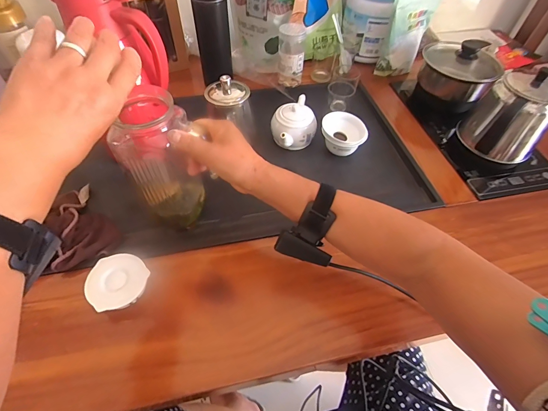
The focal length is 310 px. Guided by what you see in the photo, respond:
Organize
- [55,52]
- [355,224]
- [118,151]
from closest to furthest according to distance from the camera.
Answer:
[55,52] → [355,224] → [118,151]

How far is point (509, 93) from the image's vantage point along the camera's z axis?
43.1 centimetres

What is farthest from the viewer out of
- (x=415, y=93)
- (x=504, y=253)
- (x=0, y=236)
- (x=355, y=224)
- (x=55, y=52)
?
(x=415, y=93)

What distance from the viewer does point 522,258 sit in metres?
0.462

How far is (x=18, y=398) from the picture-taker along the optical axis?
33.2 centimetres

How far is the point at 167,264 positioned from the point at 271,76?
44.8 cm

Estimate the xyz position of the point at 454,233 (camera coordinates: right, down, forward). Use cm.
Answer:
(27.3, 4.2, 46.8)

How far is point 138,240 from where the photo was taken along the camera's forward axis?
0.467m

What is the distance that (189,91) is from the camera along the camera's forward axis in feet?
2.421

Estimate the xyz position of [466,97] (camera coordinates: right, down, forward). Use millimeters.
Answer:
(333, -187, 537)

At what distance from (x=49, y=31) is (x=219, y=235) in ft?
1.022

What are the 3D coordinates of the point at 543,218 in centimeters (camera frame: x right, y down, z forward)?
(42.1, 2.1, 48.5)

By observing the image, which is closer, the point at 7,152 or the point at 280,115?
the point at 7,152

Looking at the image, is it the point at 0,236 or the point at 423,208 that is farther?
the point at 423,208

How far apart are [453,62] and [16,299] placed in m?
0.668

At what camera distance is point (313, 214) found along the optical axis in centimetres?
34.6

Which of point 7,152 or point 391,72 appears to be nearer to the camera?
point 7,152

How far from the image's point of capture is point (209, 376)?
0.369m

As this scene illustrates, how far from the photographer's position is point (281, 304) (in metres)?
0.411

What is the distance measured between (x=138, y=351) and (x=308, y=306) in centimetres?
22.1

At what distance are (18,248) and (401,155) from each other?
540 mm

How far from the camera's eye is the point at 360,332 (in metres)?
0.394
